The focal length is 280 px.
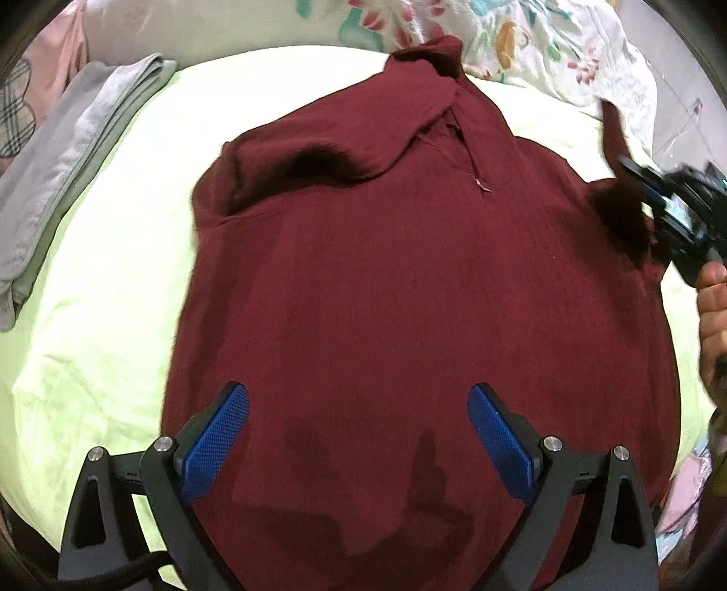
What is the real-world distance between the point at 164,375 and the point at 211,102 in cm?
32.2

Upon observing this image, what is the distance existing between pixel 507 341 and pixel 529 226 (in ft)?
0.337

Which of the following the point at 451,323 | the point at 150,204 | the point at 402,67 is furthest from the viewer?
the point at 402,67

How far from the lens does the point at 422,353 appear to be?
0.141 metres

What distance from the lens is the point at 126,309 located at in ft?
0.436

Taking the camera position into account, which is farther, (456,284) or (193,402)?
(456,284)

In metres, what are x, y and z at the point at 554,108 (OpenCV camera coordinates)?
(0.320, -0.322, 0.286)

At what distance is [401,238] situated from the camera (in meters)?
0.169

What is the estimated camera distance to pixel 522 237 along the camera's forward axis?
17.9 cm

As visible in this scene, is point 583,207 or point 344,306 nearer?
point 344,306

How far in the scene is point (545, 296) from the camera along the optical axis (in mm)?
160

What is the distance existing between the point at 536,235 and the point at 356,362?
16.8 centimetres

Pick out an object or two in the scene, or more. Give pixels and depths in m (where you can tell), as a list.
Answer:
- lime-green bed sheet (114, 295)
- dark red knitted sweater (408, 295): 0.153 m

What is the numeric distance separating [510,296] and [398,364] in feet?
0.280

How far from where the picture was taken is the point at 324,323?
14.4cm

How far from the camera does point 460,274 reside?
0.531 ft

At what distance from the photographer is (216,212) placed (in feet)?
0.548

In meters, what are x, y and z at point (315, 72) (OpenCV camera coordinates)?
(-0.056, -0.305, 0.270)
